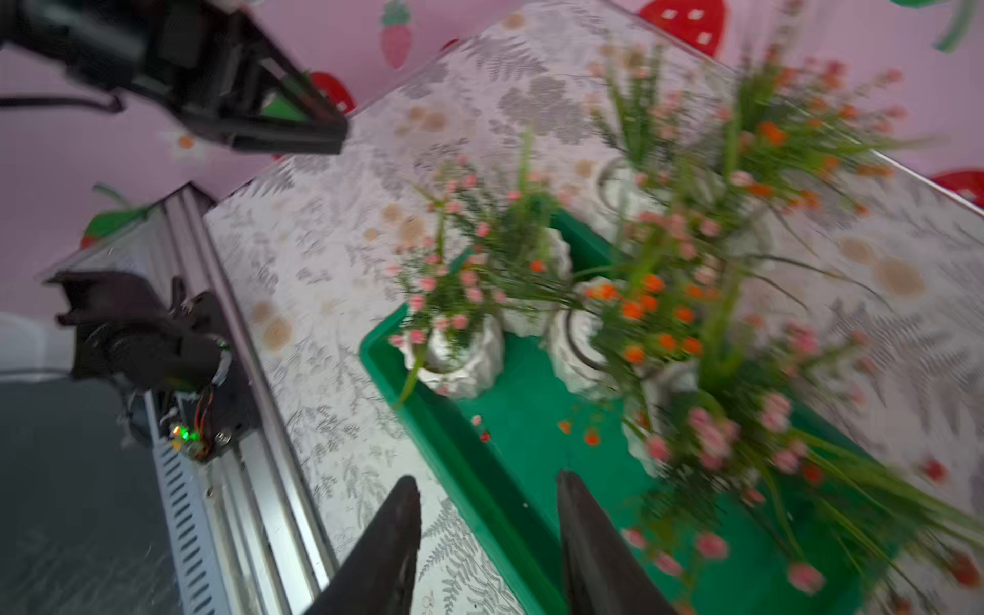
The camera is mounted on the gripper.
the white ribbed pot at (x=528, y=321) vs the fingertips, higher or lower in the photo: Higher
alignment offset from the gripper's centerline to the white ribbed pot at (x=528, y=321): Right by 0.039 m and down by 0.082 m
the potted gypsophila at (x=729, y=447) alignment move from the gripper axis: Right by 0.155 m and down by 0.088 m
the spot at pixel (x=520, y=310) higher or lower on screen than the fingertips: Higher
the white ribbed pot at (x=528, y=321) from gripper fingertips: 0.254 m
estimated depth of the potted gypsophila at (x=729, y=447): 0.221 m
